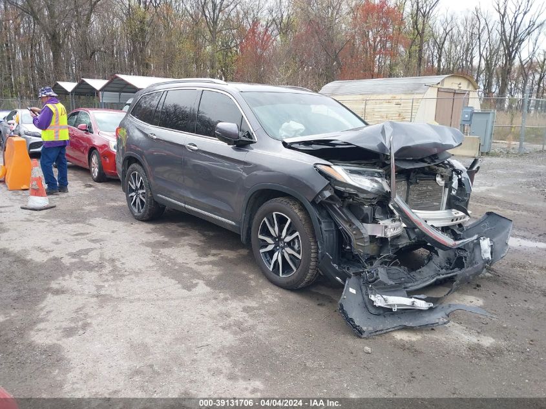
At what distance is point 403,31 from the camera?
37.3 meters

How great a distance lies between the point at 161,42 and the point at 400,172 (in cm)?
3326

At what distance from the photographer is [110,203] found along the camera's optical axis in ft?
25.8

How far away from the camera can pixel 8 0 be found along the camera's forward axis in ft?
91.7

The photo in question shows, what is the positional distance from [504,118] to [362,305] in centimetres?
2081

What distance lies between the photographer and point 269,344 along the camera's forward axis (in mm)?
3314

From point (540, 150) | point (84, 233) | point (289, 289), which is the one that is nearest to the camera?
point (289, 289)

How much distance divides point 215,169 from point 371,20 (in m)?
32.0

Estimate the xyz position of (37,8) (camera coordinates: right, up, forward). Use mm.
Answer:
(-15448, 12866, 28750)

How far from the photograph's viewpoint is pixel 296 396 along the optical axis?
2.74 metres

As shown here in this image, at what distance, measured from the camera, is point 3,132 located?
15.7 meters

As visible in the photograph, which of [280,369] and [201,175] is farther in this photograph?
[201,175]

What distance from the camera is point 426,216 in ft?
13.7

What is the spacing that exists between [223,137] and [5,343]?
256 cm

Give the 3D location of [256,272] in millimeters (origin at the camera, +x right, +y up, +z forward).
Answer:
(-173, -734, 4703)

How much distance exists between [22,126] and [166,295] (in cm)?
1102

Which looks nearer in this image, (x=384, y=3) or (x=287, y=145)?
(x=287, y=145)

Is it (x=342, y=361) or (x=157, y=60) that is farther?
(x=157, y=60)

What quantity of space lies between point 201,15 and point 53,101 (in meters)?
29.8

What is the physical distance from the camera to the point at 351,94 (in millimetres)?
22719

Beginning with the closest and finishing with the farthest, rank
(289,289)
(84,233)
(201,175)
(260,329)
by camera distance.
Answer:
1. (260,329)
2. (289,289)
3. (201,175)
4. (84,233)

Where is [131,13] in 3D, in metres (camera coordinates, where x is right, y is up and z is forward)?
(-11.18, 15.11, 34.69)

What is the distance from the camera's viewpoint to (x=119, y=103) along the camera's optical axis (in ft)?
73.0
